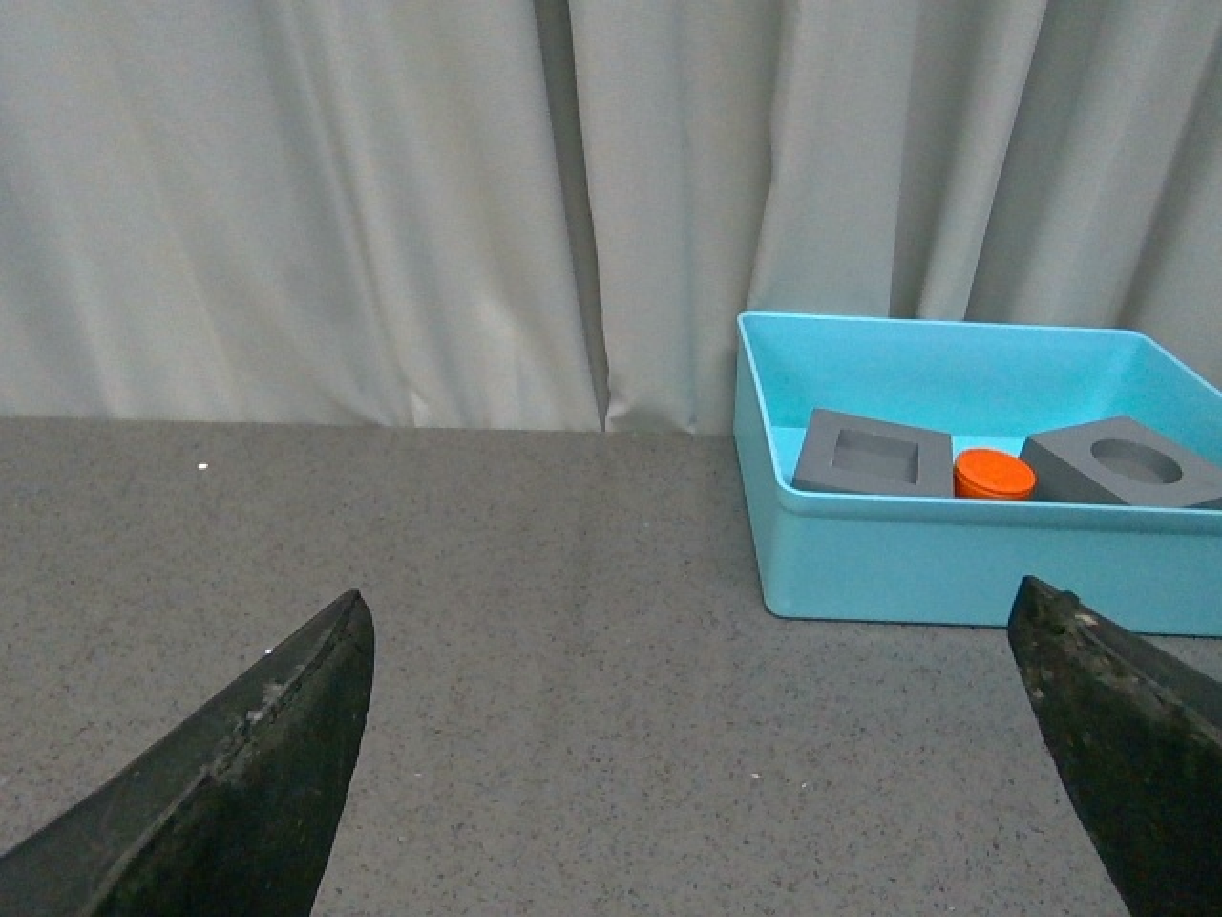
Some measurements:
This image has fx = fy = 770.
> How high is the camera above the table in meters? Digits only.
0.336
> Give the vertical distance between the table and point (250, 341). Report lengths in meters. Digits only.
0.078
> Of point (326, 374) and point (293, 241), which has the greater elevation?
point (293, 241)
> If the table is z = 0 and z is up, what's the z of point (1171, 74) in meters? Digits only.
0.279
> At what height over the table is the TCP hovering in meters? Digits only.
0.264
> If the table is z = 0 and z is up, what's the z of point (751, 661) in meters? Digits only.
0.000
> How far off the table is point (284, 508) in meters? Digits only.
0.000
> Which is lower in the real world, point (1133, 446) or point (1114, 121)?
point (1133, 446)
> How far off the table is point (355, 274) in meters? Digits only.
0.129
